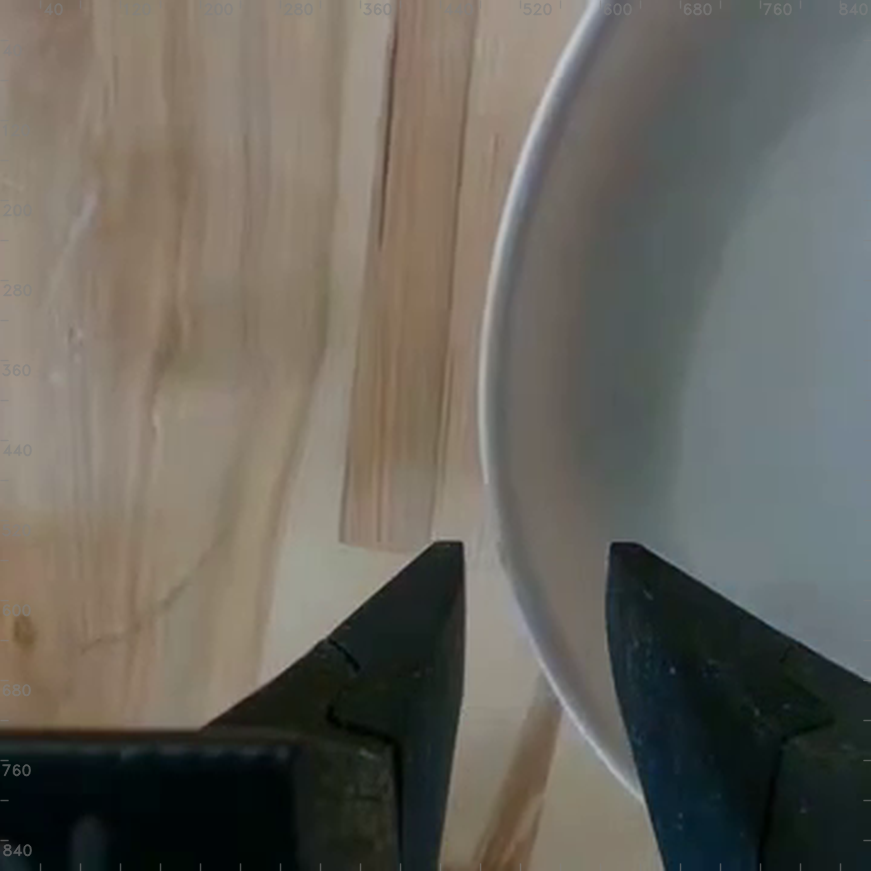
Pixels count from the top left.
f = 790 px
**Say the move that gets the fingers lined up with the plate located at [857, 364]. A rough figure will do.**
right by 5 centimeters and up by 2 centimeters

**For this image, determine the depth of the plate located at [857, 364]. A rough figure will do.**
approx. 12 centimeters

